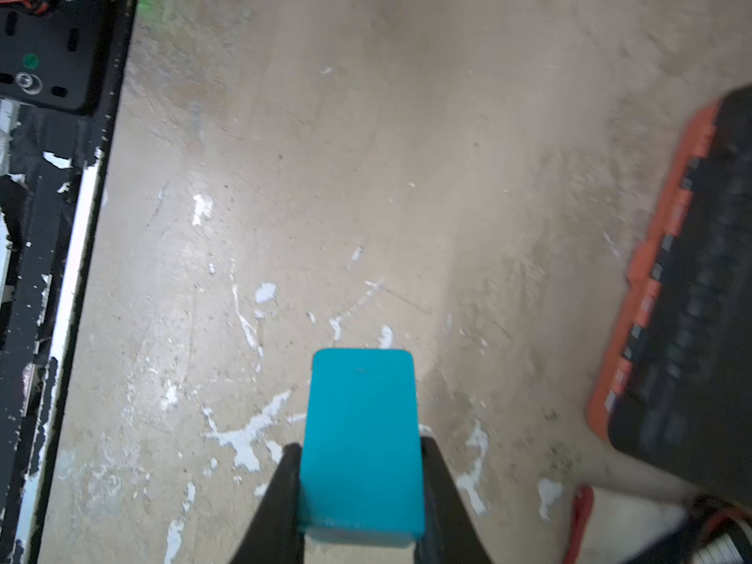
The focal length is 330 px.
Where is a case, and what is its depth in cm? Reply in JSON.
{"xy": [719, 314], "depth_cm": 21.6}
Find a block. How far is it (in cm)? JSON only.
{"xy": [361, 401], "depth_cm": 8.7}
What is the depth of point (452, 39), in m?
0.26
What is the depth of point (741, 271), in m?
0.22
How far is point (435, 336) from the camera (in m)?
0.26
